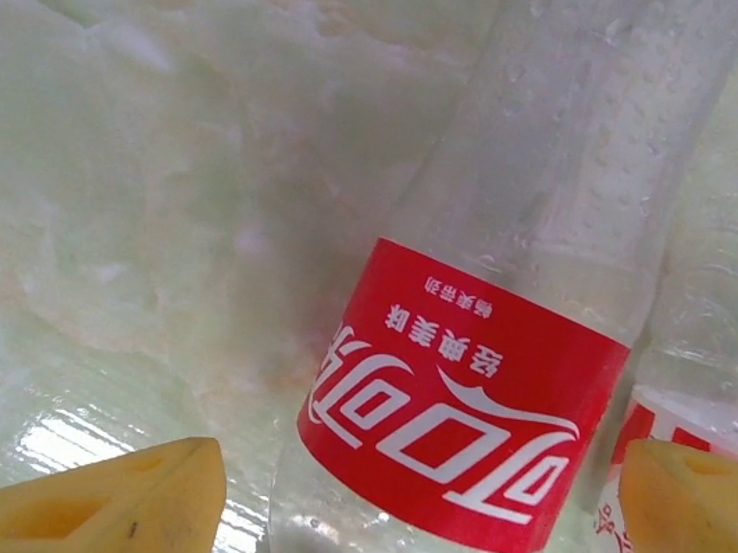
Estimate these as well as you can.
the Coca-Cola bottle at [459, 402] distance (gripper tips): 0.8 centimetres
